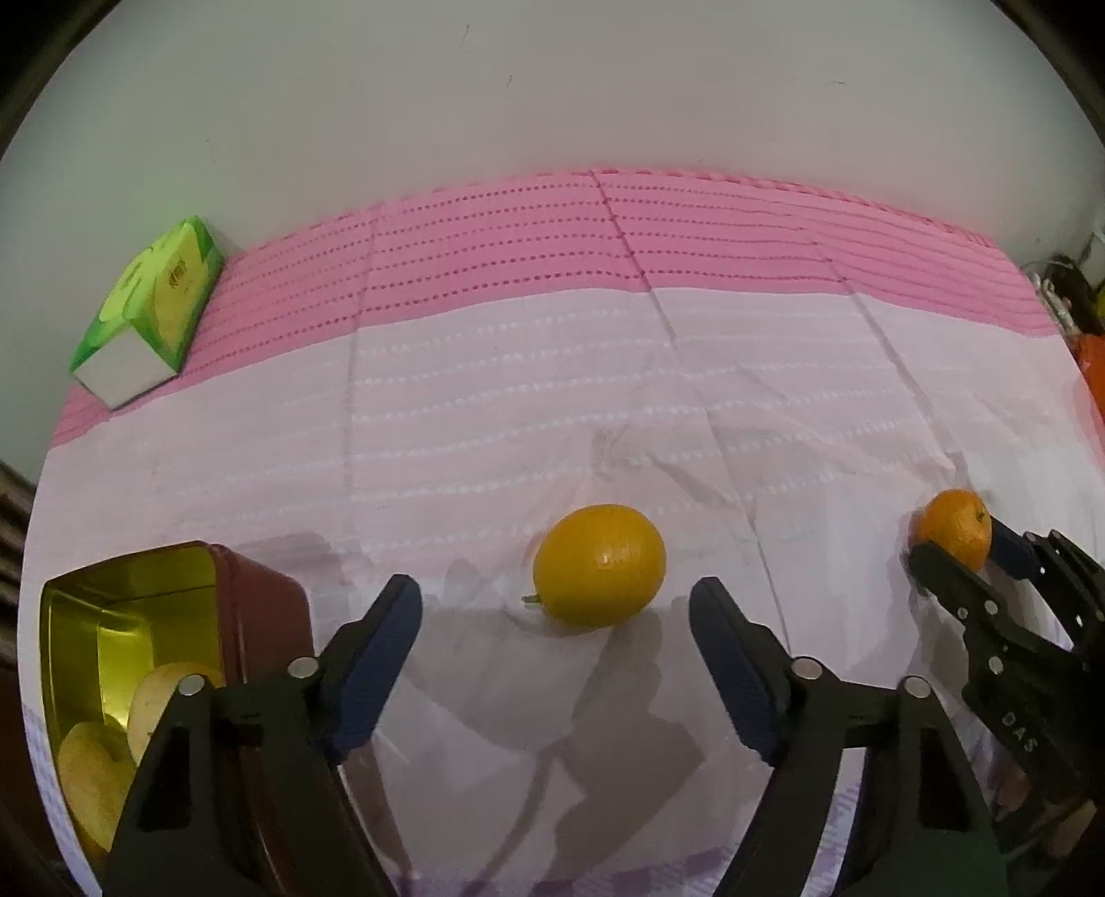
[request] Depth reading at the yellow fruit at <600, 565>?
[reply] approximately 11 centimetres
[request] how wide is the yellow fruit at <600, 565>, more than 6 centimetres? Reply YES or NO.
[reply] NO
